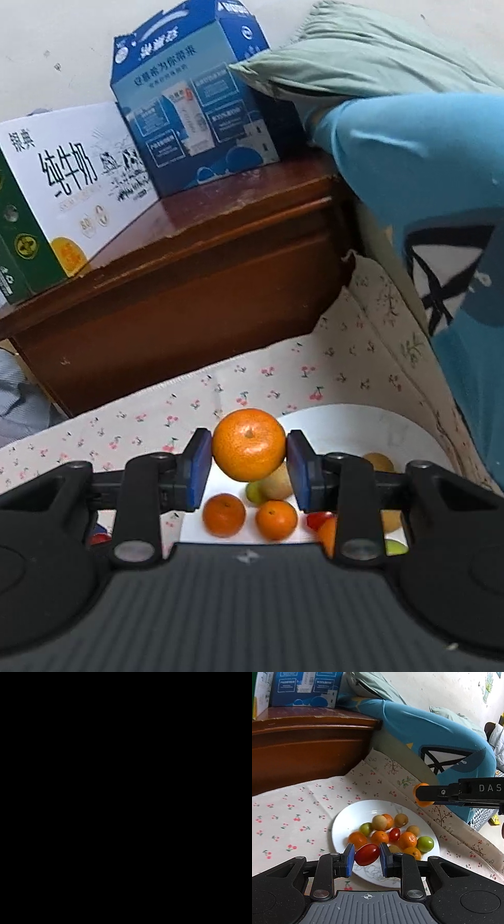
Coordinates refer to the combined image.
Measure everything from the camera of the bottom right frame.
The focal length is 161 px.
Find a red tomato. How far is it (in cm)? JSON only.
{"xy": [367, 854], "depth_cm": 14.2}
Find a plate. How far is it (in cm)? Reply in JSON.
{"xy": [344, 823], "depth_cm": 28.9}
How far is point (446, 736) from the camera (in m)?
0.254
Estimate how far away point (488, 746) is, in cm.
21.1
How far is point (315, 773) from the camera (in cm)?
37.9
